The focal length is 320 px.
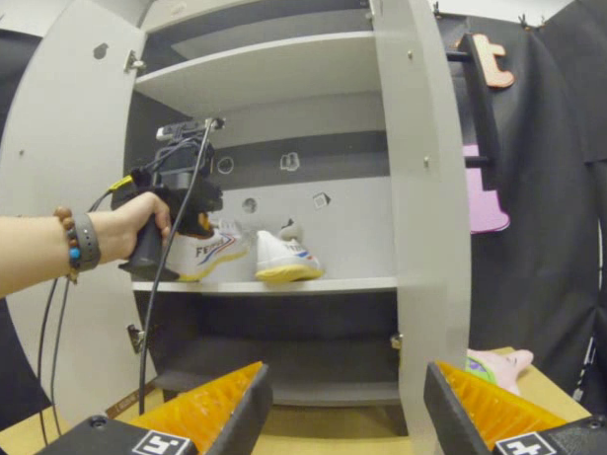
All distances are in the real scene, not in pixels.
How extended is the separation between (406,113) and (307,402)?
18.04 inches

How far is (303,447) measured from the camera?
420 millimetres

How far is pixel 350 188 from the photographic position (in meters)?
0.698

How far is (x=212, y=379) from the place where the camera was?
1.641 ft

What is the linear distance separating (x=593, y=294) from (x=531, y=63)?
0.999m

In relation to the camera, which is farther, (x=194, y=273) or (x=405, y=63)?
(x=194, y=273)

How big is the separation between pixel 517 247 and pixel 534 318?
29.4cm

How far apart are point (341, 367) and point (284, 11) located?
0.810m

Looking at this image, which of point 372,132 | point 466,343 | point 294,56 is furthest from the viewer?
point 372,132

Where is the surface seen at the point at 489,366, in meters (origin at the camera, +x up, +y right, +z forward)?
(-0.352, 0.405, 0.552)

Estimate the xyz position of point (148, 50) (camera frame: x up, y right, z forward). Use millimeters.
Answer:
(438, -355, 527)

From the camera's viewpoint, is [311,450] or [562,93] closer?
[311,450]

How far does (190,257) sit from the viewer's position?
0.463 meters

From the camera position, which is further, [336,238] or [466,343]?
[336,238]

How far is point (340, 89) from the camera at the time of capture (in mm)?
664

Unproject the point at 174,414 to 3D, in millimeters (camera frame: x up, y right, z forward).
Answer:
(-76, -51, 91)

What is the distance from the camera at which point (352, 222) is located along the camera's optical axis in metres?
0.699

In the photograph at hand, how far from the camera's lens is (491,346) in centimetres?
84.3

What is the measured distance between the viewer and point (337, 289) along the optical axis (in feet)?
1.379

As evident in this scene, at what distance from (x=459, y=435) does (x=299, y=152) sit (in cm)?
71.0

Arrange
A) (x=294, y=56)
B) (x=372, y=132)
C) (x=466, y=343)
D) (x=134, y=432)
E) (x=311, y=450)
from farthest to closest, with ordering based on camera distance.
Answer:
(x=372, y=132), (x=294, y=56), (x=311, y=450), (x=466, y=343), (x=134, y=432)

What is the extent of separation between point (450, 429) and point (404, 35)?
294 mm

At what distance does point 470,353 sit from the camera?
61.8cm
